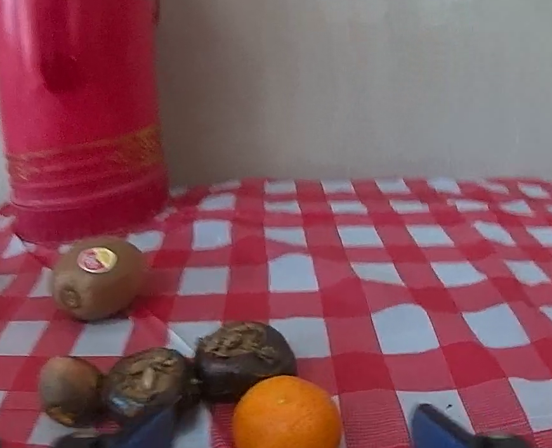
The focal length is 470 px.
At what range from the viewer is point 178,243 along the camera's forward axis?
1.130ft

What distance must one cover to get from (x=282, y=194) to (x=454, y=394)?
0.281 meters

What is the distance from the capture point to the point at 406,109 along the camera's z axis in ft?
1.582

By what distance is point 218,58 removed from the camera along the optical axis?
1.511ft

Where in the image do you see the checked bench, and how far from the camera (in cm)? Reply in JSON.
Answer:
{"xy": [529, 313], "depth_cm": 24.4}

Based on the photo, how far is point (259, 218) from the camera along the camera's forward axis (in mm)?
379

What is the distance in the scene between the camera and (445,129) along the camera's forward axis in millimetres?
489

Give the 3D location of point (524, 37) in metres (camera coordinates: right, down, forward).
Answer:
(0.272, -0.222, 0.451)

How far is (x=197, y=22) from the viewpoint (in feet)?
1.464

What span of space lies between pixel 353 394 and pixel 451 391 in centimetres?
4.5

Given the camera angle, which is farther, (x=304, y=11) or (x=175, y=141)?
(x=175, y=141)

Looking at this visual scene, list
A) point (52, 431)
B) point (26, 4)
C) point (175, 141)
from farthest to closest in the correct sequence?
point (175, 141)
point (26, 4)
point (52, 431)

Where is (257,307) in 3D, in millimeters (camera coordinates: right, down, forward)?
(-11, 47, 264)

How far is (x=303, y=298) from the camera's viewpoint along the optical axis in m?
0.269

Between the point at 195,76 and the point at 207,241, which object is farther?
the point at 195,76

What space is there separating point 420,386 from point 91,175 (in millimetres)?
283

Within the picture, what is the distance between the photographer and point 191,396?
176 millimetres

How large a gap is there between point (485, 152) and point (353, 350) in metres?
0.371
